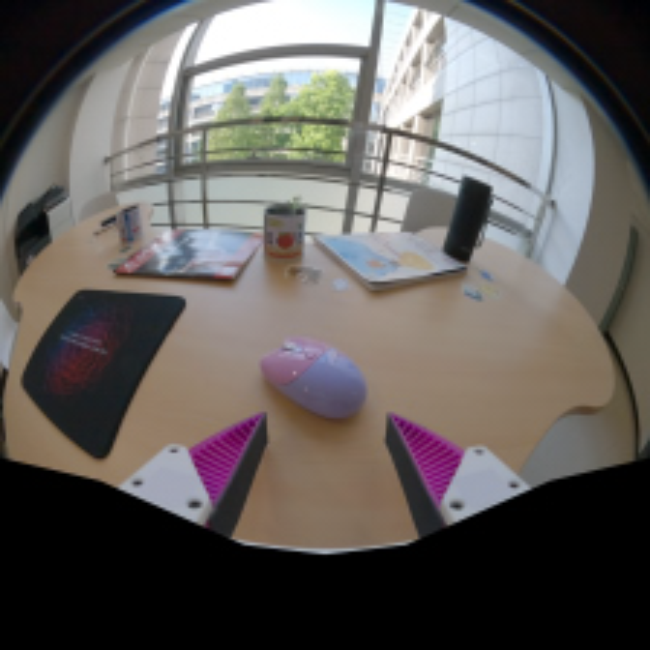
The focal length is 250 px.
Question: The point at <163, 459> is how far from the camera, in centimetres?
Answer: 8.1 cm

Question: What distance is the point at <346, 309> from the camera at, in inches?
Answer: 13.4 in

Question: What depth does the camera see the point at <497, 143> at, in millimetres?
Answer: 1650 mm

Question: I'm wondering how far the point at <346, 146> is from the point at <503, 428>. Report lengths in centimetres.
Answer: 175.3 cm

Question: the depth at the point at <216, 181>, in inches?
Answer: 62.6 in

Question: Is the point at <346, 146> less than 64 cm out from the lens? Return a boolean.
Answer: false

